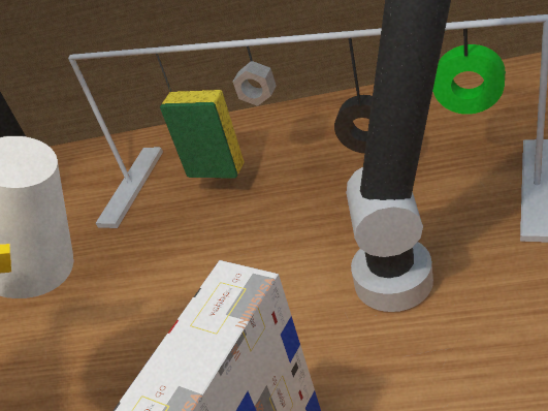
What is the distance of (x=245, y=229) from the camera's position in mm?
797

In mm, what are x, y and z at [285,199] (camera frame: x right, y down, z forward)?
(14, -7, 823)

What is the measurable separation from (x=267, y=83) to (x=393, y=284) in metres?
0.251

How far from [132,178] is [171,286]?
22.2 centimetres

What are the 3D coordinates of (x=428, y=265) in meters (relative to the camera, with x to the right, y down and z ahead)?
(0.150, 0.059, 0.647)

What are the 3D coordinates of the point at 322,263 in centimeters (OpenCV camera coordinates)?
(5.3, 6.4, 72.7)

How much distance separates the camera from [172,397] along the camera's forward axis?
391mm

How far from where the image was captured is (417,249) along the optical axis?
2.180 ft

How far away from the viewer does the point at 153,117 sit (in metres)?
2.891

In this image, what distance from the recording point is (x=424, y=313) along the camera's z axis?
64.6cm

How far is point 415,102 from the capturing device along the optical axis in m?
0.519

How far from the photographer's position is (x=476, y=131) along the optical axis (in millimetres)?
841

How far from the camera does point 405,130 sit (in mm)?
534

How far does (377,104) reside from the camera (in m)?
0.534
